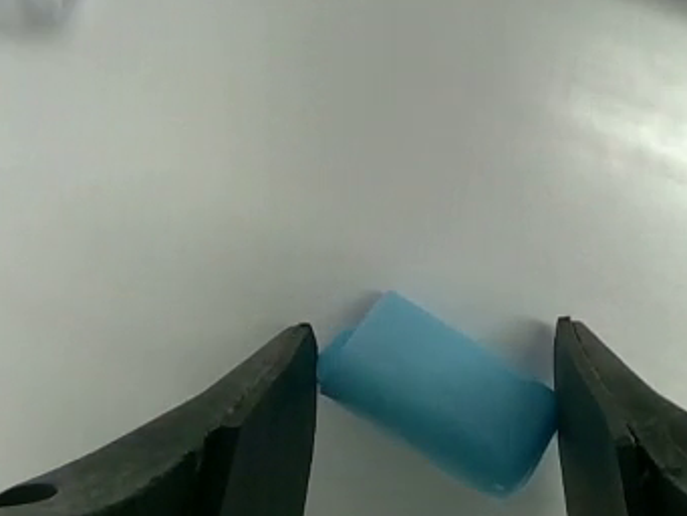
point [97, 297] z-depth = 17.0 cm
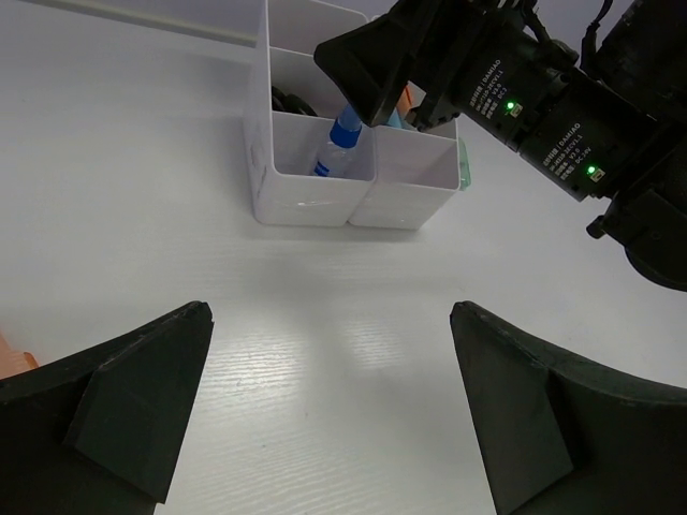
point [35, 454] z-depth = 6.7 cm
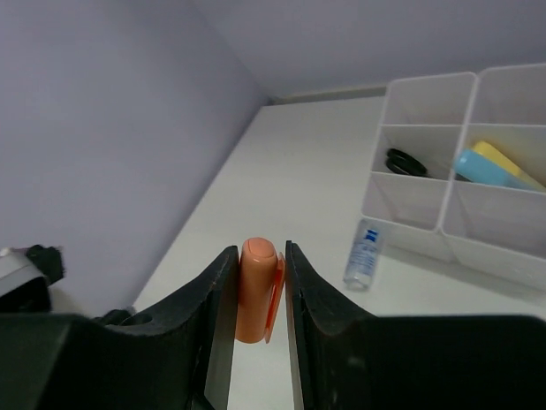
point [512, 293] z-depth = 32.5 cm
